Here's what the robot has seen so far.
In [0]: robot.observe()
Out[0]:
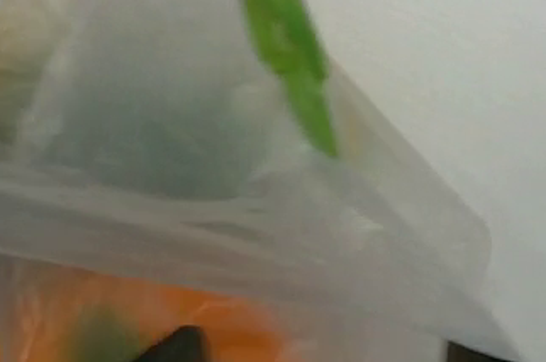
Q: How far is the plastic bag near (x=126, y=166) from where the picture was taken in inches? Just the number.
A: 7.9
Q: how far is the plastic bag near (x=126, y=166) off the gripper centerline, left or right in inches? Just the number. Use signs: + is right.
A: -2.3
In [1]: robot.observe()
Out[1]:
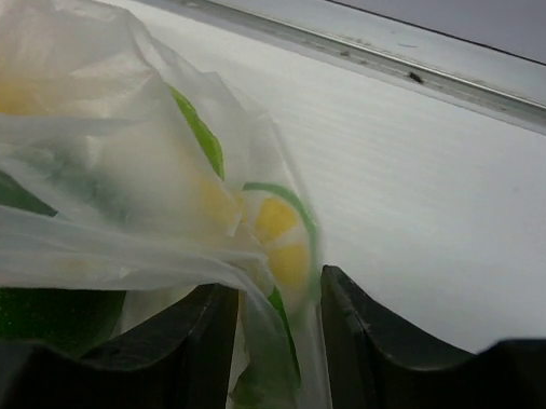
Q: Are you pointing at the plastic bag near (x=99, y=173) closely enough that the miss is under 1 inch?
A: Nope.
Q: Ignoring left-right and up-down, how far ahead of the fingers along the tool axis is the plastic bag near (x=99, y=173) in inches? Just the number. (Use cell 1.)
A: 1.2
